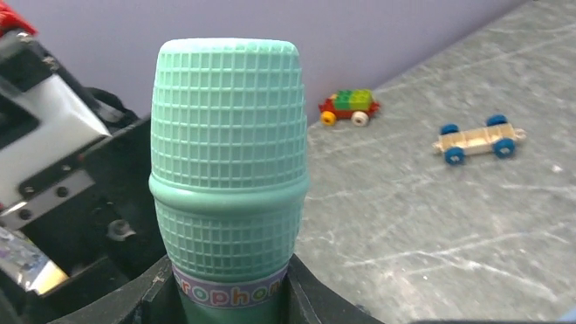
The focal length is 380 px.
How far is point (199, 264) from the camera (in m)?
0.099
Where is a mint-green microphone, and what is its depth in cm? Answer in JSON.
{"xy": [229, 182], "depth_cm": 8.5}
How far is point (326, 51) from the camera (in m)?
0.699
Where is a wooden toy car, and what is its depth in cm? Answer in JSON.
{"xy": [494, 139], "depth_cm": 54.9}
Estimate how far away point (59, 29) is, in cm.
55.2
